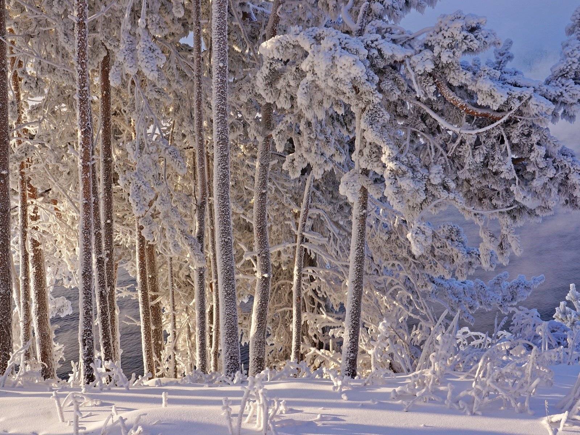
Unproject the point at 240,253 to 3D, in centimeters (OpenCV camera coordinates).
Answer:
(-145, 107, 1381)

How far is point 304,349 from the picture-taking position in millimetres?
13383

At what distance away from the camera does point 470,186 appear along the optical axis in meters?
7.63

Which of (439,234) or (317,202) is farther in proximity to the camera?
(317,202)

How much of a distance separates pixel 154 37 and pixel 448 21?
6507mm

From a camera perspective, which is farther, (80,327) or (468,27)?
(80,327)

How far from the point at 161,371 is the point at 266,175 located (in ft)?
25.9

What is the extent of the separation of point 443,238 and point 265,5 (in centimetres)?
786

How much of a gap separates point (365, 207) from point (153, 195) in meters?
3.73

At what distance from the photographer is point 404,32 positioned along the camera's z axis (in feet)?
23.1

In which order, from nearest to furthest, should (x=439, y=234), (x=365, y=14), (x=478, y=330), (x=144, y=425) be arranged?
(x=144, y=425) → (x=365, y=14) → (x=439, y=234) → (x=478, y=330)

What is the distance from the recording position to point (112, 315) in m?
11.5

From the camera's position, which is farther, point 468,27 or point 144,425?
point 468,27

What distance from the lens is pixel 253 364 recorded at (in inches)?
338

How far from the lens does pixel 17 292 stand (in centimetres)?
1423

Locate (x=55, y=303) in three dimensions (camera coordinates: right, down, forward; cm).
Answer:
(-770, 284, 1534)

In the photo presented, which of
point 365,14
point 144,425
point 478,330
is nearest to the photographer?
point 144,425

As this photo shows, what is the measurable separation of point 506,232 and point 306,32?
4265 millimetres

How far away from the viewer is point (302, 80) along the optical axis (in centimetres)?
687

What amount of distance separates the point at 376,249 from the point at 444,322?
7.76 feet

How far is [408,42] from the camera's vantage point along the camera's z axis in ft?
22.9

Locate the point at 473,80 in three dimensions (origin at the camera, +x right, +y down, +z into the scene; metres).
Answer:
(2.57, -1.92, 6.54)

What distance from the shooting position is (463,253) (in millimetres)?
9688
